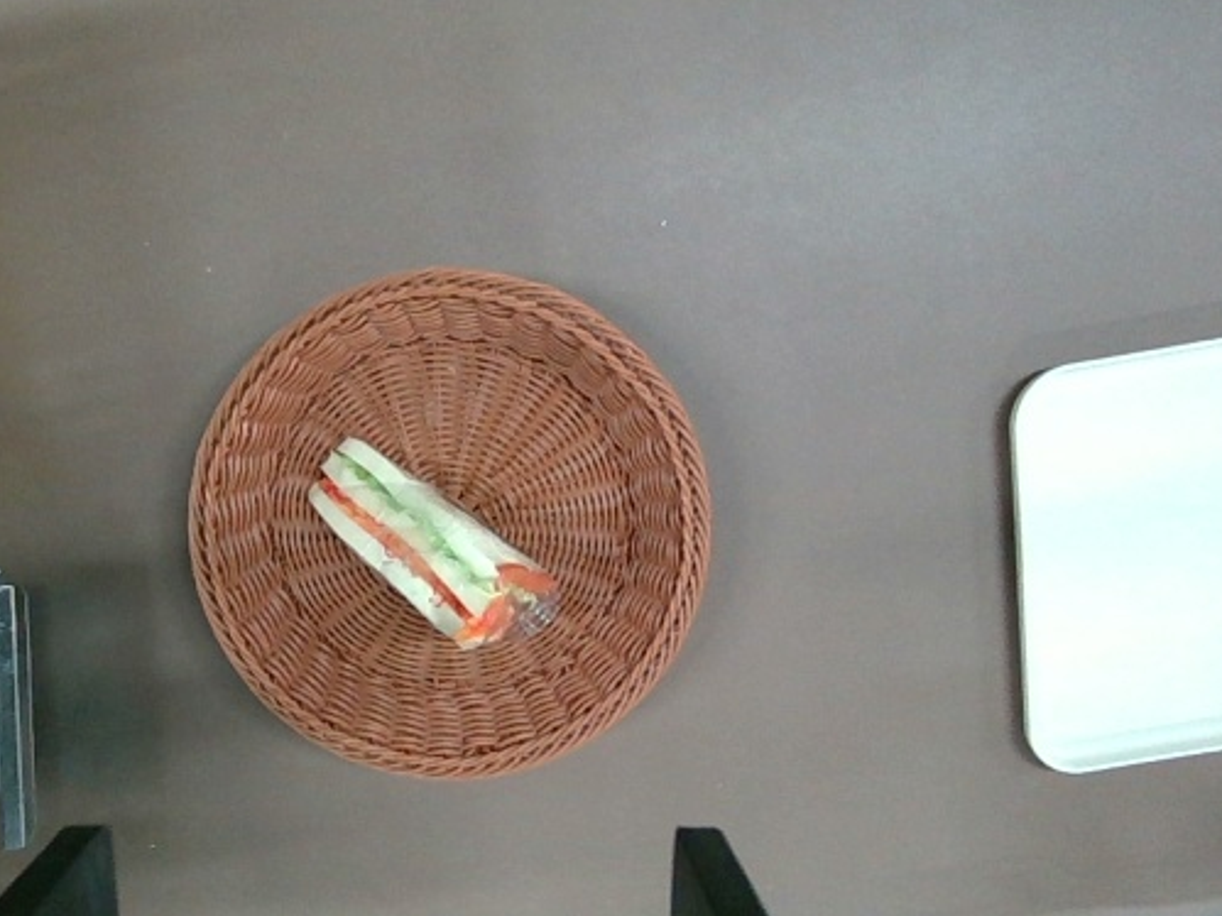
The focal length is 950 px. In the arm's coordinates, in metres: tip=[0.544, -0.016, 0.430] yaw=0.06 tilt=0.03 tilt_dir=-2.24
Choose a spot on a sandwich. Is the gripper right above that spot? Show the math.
Sandwich: pixel (429, 542)
Going straight down, the gripper lands at: (456, 520)
Error right in the image ≈ -0.014 m
Error up in the image ≈ -0.009 m
Image right, in the arm's axes = (cos(yaw), sin(yaw)) = (cos(0.06), sin(0.06)) = (0.998, 0.060)
Image up, in the arm's axes = (-sin(yaw), cos(yaw)) = (-0.060, 0.998)
Move = error right × image right + error up × image up = -0.014 × (0.998, 0.060) + (-0.009) × (-0.060, 0.998) = (-0.013, -0.010) m
Goal = tip + move = (0.544, -0.016) + (-0.013, -0.010) = (0.531, -0.026) m
Distance to move = √((-0.013)² + (-0.010)²) = 0.016 m
Lined up (within 0.02 m)? 0.016 < 0.02, so yes
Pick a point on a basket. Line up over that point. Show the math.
Basket: pixel (613, 402)
Going straight down, the gripper lands at: (456, 520)
Error right in the image ≈ 0.089 m
Error up in the image ≈ 0.057 m
Image right, in the arm's axes = (cos(yaw), sin(yaw)) = (cos(0.06), sin(0.06)) = (0.998, 0.060)
Image up, in the arm's axes = (-sin(yaw), cos(yaw)) = (-0.060, 0.998)
Move = error right × image right + error up × image up = 0.089 × (0.998, 0.060) + 0.057 × (-0.060, 0.998) = (0.085, 0.062) m
Goal = tip + move = (0.544, -0.016) + (0.085, 0.062) = (0.629, 0.046) m
Distance to move = √(0.085² + 0.062²) = 0.105 m
Lined up already (within 0.02 m)? 0.105 ≥ 0.02, so no
